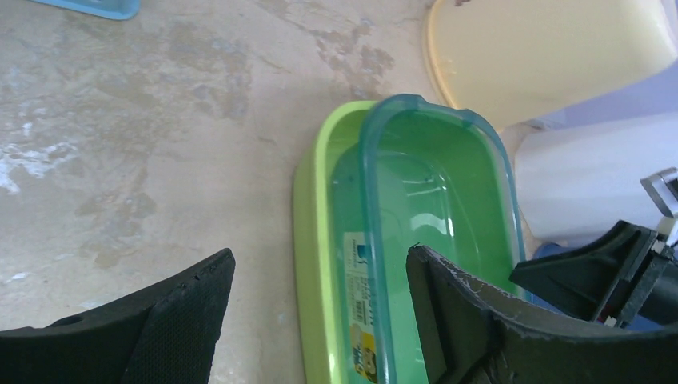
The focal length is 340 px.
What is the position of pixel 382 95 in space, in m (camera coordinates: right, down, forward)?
(0.049, -0.126, 0.436)

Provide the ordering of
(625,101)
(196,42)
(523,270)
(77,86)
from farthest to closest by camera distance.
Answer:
(625,101) → (523,270) → (196,42) → (77,86)

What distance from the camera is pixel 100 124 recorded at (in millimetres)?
243

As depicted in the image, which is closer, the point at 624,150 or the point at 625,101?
the point at 624,150

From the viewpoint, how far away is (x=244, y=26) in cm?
32.6

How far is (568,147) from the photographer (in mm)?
575

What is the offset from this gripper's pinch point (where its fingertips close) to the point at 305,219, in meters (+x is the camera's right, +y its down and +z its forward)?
(-0.023, -0.005, 0.131)

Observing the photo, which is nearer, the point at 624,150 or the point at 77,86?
the point at 77,86

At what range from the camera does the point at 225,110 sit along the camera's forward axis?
0.303 meters

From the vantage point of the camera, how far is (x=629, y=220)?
0.513 m

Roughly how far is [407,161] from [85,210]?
330 millimetres

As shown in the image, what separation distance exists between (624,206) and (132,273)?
2.082ft

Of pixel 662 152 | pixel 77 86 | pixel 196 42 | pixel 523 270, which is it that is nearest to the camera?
pixel 77 86

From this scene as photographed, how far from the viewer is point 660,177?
308 millimetres

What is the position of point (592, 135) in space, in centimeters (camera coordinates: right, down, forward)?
(41.1, -9.9, 56.2)

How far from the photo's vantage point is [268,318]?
300mm

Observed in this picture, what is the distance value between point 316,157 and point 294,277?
0.125 meters

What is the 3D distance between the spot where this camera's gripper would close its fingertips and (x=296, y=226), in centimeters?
16.5

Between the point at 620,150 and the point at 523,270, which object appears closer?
the point at 523,270

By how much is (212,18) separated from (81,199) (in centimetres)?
18.9

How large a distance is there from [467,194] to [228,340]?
1.075 feet

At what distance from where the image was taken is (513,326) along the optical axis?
2.52 inches

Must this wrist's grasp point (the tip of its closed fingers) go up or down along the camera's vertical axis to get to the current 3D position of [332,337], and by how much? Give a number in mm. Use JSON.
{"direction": "down", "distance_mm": 75}

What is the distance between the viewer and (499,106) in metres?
0.496

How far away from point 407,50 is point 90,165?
0.405m

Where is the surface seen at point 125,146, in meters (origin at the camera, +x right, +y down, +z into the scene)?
(-0.161, -0.036, 0.251)

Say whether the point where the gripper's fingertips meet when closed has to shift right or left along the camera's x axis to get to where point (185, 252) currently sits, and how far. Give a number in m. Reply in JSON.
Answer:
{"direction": "left", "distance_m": 0.116}
